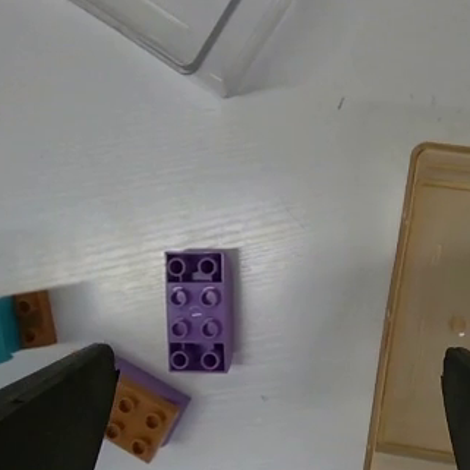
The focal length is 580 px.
Pulling a string tight with the orange-brown brick seen at (x=32, y=305) as the anchor and the purple brick seen at (x=133, y=374) as the far end, which way does it stretch in the image, right or left? right
Which appears later when sweeping across the photo from left to right, the purple lego seen at (x=199, y=275) or the orange-brown brick seen at (x=32, y=305)? the purple lego
If you rotated this photo by 180 degrees, would the purple lego seen at (x=199, y=275) be the higher of the two, compared with the purple brick seen at (x=133, y=374)? no
